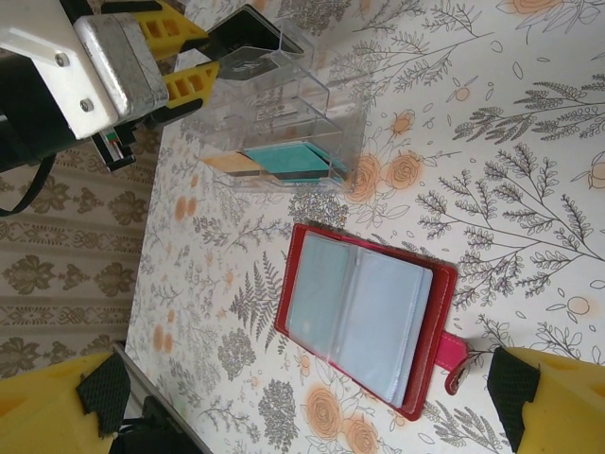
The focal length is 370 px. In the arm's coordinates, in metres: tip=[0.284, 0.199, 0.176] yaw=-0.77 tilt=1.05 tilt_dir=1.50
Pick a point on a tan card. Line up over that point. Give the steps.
Tan card: at (227, 164)
Going straight down, the gripper lands at: (532, 346)
Offset right in the image ≈ -0.257 m
Offset up in the image ≈ 0.189 m
Image right, in the arm's axes = (cos(yaw), sin(yaw)) = (cos(-0.77), sin(-0.77)) = (0.718, -0.696)
Image up, in the arm's axes = (-sin(yaw), cos(yaw)) = (0.696, 0.718)
Move = offset right × image right + offset up × image up = -0.257 × (0.718, -0.696) + 0.189 × (0.696, 0.718) = (-0.053, 0.315) m
New position = tip + move = (0.284, 0.199) + (-0.053, 0.315) = (0.231, 0.514) m
Distance to move = √((-0.053)² + 0.315²) = 0.319 m
Lined up before the move (within 0.02 m)? 0.319 ≥ 0.02, so no
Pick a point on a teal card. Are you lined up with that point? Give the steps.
Teal card: at (288, 159)
Going straight down, the gripper lands at: (532, 346)
Offset right in the image ≈ -0.151 m
Offset up in the image ≈ 0.154 m
Image right, in the arm's axes = (cos(yaw), sin(yaw)) = (cos(-0.77), sin(-0.77)) = (0.718, -0.696)
Image up, in the arm's axes = (-sin(yaw), cos(yaw)) = (0.696, 0.718)
Move = offset right × image right + offset up × image up = -0.151 × (0.718, -0.696) + 0.154 × (0.696, 0.718) = (-0.001, 0.216) m
New position = tip + move = (0.284, 0.199) + (-0.001, 0.216) = (0.283, 0.415) m
Distance to move = √((-0.001)² + 0.216²) = 0.216 m
Lined up (within 0.02 m)? 0.216 ≥ 0.02, so no
